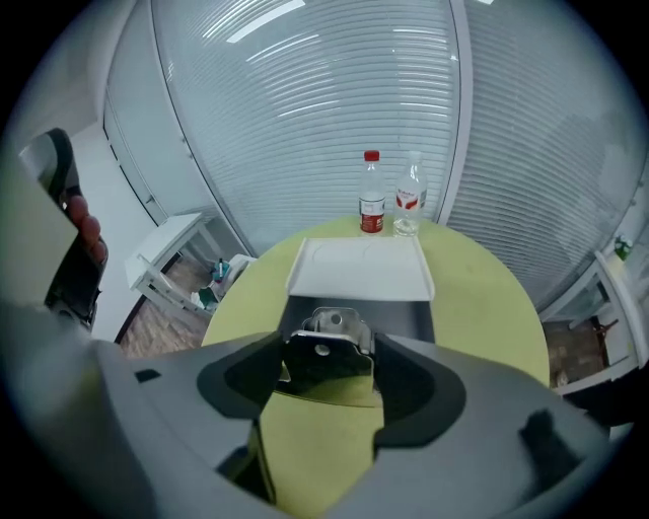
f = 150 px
sensor-to-raised lid @ (360, 269) distance - 27.9 cm
line length the surface at (382, 167) to the raised lid @ (360, 269) - 37.3 cm
depth separation the surface at (349, 249) to the surface at (382, 167) - 12.2 cm
depth difference (the surface at (431, 175) farther than the surface at (308, 301)) - 13.1 cm
point-to-point distance the surface at (391, 268)–the surface at (446, 197) - 35.9 cm
